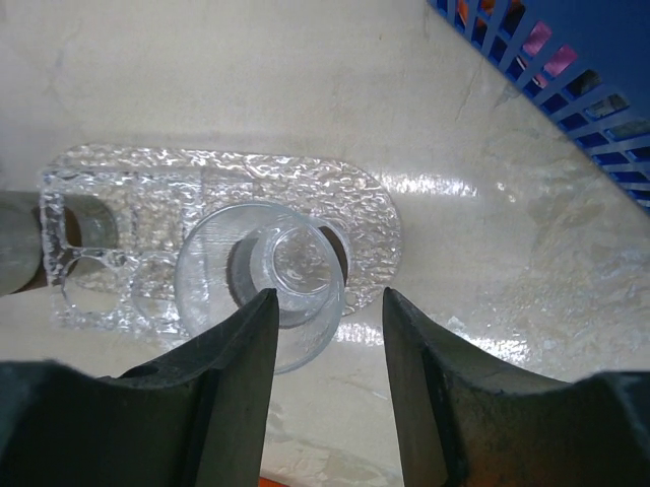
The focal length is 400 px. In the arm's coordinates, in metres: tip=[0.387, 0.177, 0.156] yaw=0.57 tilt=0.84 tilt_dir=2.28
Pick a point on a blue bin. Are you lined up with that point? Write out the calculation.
Blue bin: at (596, 96)
Going straight down, the gripper lands at: (343, 283)
Offset right in the image ≈ 0.119 m
Offset up in the image ≈ 0.089 m
Image right, in the arm's axes = (cos(yaw), sin(yaw)) = (cos(0.57), sin(0.57)) = (0.842, 0.540)
Image up, in the arm's axes = (-sin(yaw), cos(yaw)) = (-0.540, 0.842)
Move = offset right × image right + offset up × image up = 0.119 × (0.842, 0.540) + 0.089 × (-0.540, 0.842) = (0.052, 0.139) m
Target = tip + move = (0.387, 0.177) + (0.052, 0.139) = (0.439, 0.316) m
Length of the move = √(0.052² + 0.139²) = 0.148 m
Lined up (within 0.02 m)? 0.148 ≥ 0.02, so no
